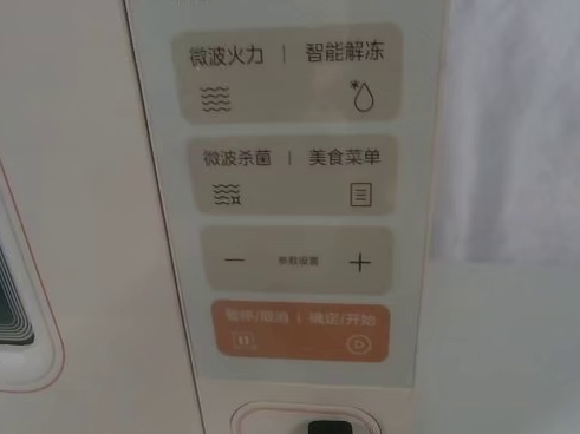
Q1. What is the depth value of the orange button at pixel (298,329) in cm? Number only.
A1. 15.4

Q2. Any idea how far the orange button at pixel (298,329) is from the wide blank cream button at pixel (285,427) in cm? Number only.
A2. 4.6

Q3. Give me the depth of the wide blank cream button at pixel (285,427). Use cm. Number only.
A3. 17.6

